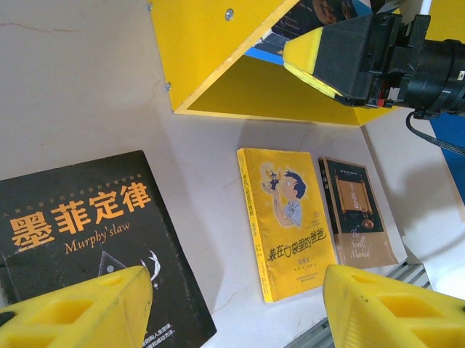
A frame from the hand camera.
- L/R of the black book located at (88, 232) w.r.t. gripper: Left.
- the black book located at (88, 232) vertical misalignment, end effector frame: 0.085 meters down.
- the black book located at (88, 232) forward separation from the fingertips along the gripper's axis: 0.135 meters.
